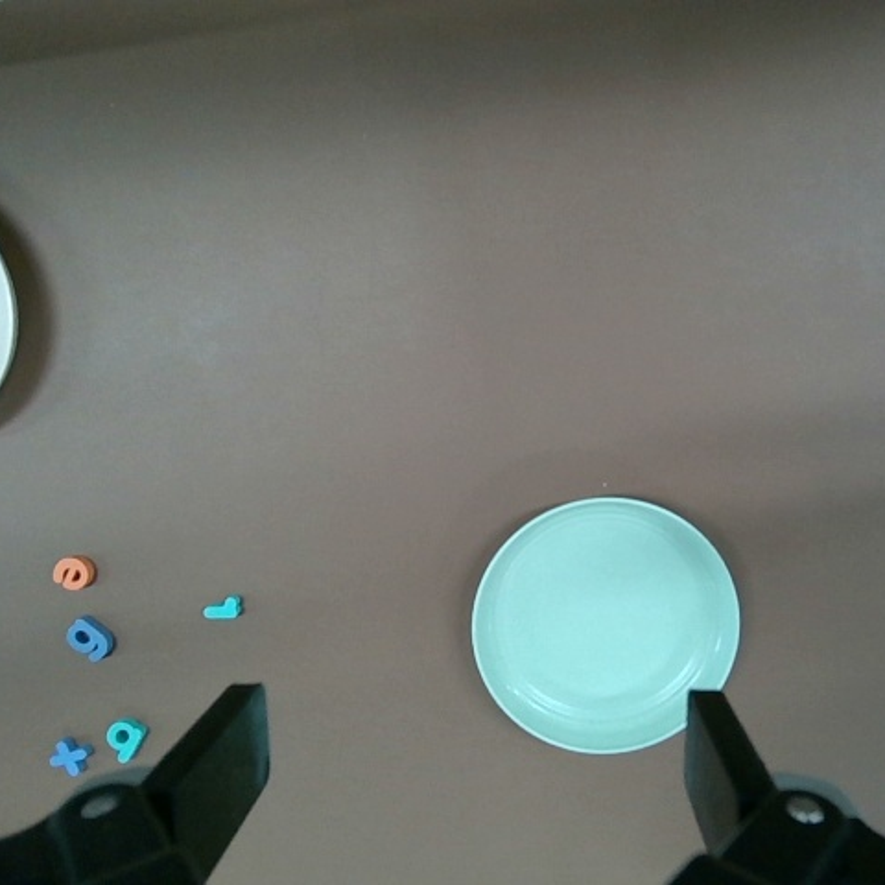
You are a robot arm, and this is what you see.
**Question:** How far must the arm move sideways so the gripper is aligned with the blue plate at x=605, y=613, in meters?
**Answer:** 0.072 meters to the right

**Question:** How far does the blue plate at x=605, y=613 lie from the point of view of this shot, in meters?
**Answer:** 0.544 meters

